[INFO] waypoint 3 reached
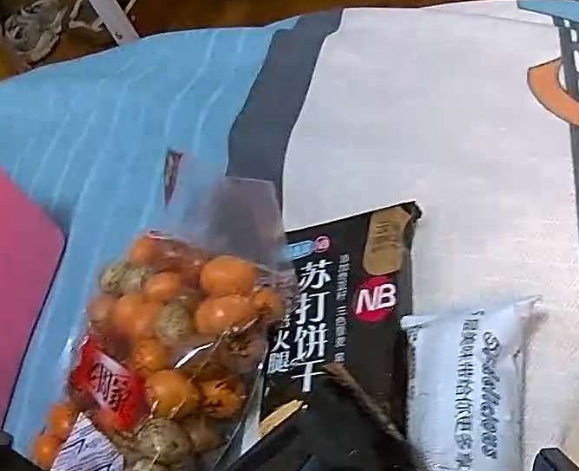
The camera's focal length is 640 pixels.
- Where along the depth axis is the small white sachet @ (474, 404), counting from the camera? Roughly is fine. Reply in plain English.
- It's roughly 168 mm from the lens.
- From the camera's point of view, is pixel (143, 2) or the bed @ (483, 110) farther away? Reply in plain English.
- Pixel (143, 2), by depth.
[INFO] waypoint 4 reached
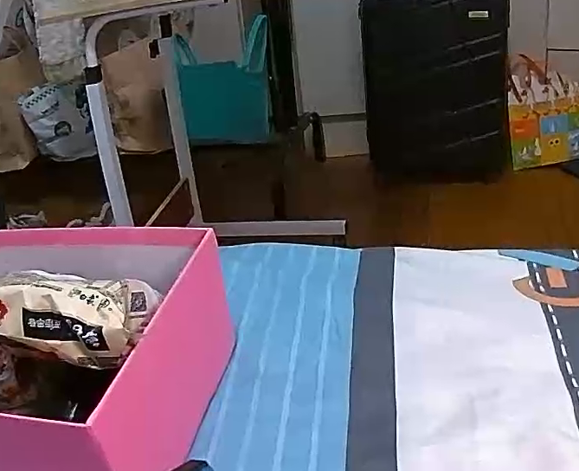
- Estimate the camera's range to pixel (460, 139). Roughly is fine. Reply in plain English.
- Estimated at 1637 mm.
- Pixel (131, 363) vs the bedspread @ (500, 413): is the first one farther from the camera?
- No
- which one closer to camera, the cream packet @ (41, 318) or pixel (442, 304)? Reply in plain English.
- The closer one is the cream packet @ (41, 318).
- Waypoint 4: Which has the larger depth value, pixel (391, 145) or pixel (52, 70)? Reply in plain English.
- Pixel (391, 145) is further.
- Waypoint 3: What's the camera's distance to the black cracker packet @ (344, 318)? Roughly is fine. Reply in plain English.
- That's 223 mm.
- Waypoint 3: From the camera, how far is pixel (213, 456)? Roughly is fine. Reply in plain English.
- It's roughly 223 mm from the lens.
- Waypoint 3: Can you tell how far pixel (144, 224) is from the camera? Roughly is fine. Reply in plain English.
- The depth is 314 mm.
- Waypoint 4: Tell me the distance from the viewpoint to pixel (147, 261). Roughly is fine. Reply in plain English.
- I'd estimate 509 mm.
